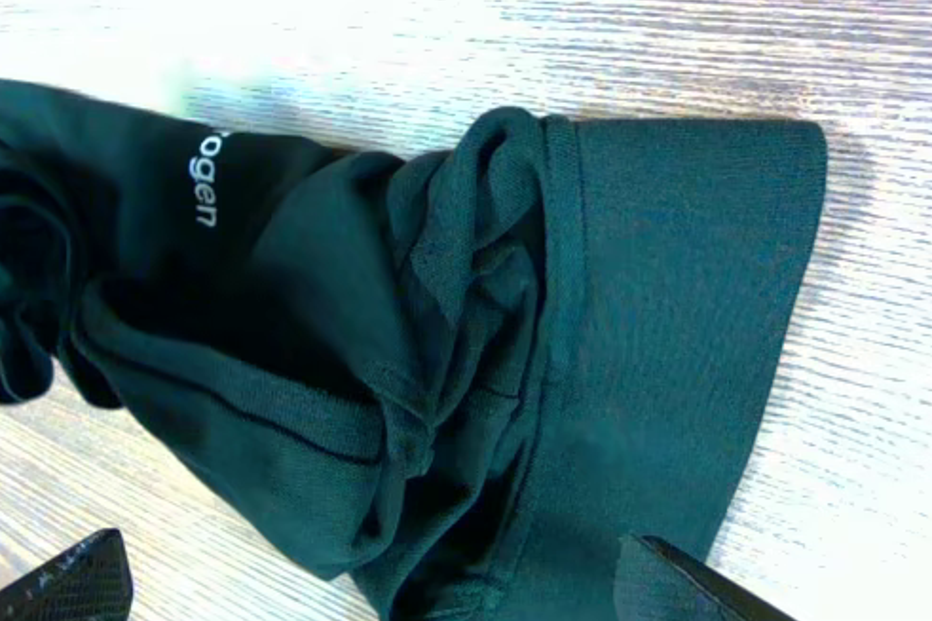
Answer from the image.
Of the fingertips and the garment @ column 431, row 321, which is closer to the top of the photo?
The garment @ column 431, row 321 is closer to the top edge than the fingertips.
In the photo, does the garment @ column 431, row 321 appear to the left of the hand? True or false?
false
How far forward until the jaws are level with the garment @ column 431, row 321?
Around 3 in forward.
